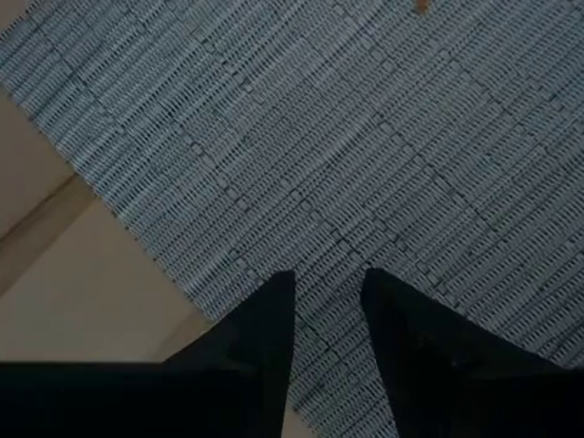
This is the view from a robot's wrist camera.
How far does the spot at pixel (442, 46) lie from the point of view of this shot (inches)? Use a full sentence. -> The range from the camera to the spot at pixel (442, 46) is 3.9 inches.
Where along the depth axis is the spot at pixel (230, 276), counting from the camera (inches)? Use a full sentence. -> Along the camera's viewing axis, the spot at pixel (230, 276) is 4.3 inches out.
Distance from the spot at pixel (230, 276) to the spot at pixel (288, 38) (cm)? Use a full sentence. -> The distance from the spot at pixel (288, 38) to the spot at pixel (230, 276) is 6.6 centimeters.
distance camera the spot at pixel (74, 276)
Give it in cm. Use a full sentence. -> In camera coordinates, the spot at pixel (74, 276) has a depth of 11.4 centimeters.
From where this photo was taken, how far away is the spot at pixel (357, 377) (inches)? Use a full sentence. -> From the viewpoint of this photo, the spot at pixel (357, 377) is 4.2 inches away.
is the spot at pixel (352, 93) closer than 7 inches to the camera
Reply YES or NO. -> YES.
